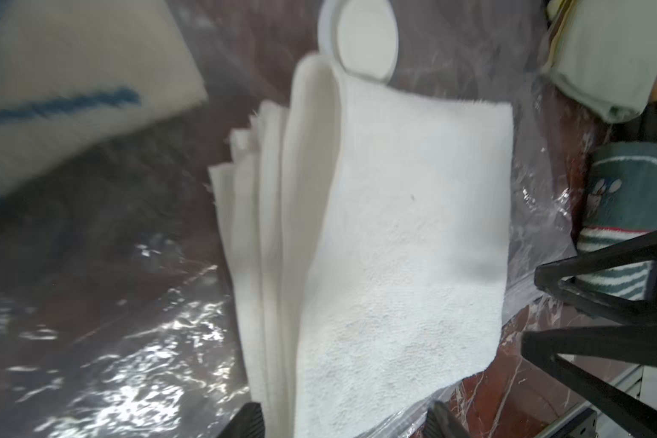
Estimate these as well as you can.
How far do I shift left or right to line up with the white towel at [364, 205]? Use a full sentence. Answer: Laterally, the white towel at [364, 205] lies away from the gripper tips by 0.4 inches to the right.
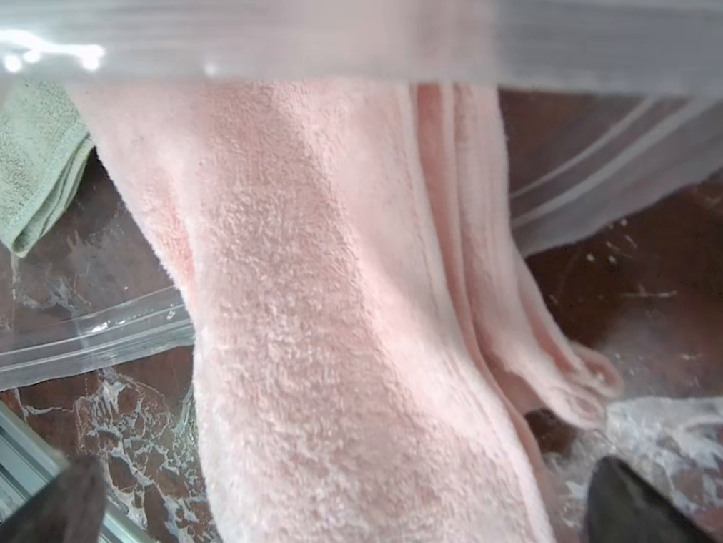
How far do I shift left or right to line up with the pink towel at [318, 199]? Use a full sentence. Answer: Laterally, the pink towel at [318, 199] lies away from the gripper tips by 0.4 inches to the left.
